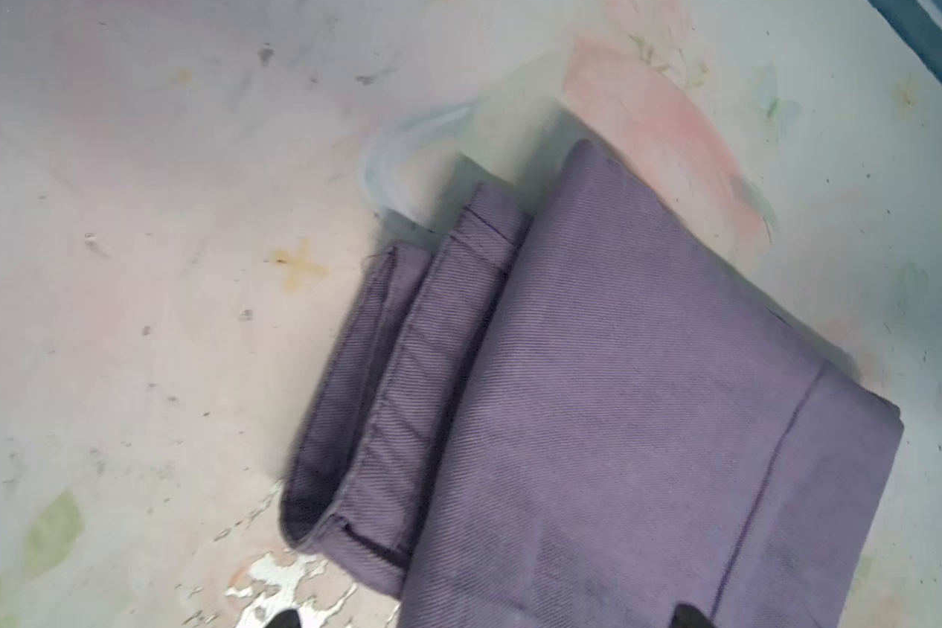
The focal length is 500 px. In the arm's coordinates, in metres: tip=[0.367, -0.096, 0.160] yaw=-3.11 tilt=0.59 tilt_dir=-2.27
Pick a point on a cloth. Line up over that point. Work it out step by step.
Cloth: pixel (613, 452)
Where the gripper would land: (355, 452)
Gap right in the picture ≈ 0.119 m
Gap up in the picture ≈ -0.009 m
Picture right, in the arm's axes = (cos(yaw), sin(yaw)) = (cos(-3.11), sin(-3.11)) = (-1.000, -0.032)
Picture up, in the arm's axes = (-sin(yaw), cos(yaw)) = (0.032, -1.000)
Move = gap right · picture right + gap up · picture up = 0.119 · (-1.000, -0.032) + (-0.009) · (0.032, -1.000) = (-0.119, 0.005) m
Target = tip + move = (0.367, -0.096) + (-0.119, 0.005) = (0.248, -0.091) m
Distance to move = √((-0.119)² + 0.005²) = 0.119 m
Lined up before the move (within 0.02 m)? 0.119 ≥ 0.02, so no
